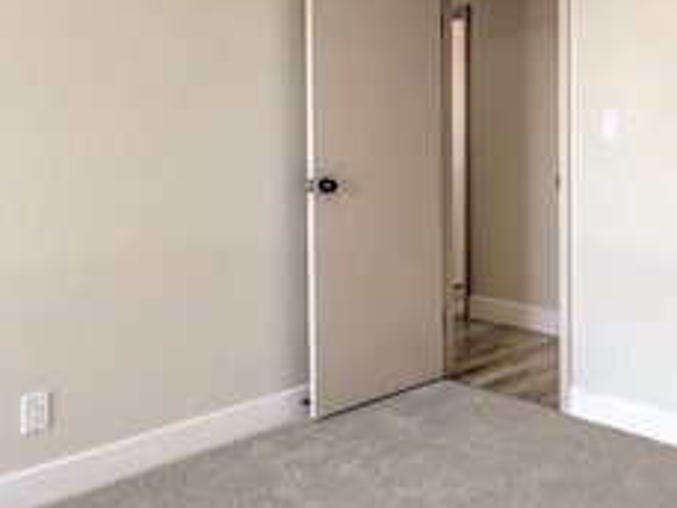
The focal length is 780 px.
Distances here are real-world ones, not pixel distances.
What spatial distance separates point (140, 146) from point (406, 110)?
1249 mm

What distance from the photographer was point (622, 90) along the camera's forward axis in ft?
10.2

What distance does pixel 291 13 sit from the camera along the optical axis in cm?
344

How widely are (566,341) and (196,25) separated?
6.80 ft

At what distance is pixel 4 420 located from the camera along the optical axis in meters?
2.98

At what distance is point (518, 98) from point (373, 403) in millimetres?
2134

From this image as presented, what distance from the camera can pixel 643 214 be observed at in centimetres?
310

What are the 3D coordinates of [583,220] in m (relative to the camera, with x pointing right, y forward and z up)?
(1.10, 3.35, 0.16)

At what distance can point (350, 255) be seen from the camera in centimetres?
362

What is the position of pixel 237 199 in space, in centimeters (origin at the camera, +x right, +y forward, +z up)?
(-39, 341, 25)

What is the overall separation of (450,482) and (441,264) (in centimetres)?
134

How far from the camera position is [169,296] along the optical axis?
3280mm

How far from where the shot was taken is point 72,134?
2973mm

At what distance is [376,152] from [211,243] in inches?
33.5

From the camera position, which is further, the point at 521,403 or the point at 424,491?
the point at 521,403

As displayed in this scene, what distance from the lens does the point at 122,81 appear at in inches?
120

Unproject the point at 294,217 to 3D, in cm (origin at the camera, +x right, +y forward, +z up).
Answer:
(-17, 360, 19)

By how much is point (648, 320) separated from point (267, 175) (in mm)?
1733

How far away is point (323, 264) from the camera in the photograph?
139 inches
